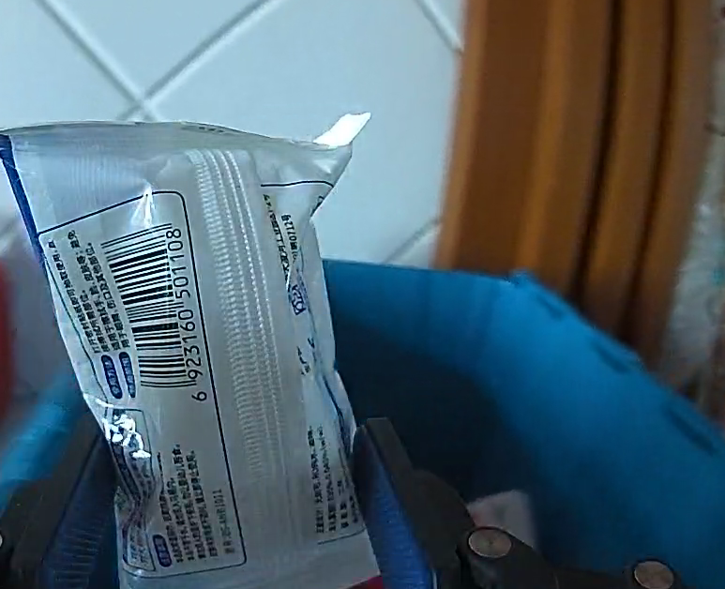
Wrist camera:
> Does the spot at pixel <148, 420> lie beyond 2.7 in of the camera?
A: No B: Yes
B
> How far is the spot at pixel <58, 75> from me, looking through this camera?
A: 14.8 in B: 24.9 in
B
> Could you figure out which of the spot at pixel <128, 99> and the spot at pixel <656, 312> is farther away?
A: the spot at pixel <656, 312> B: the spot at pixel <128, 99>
A
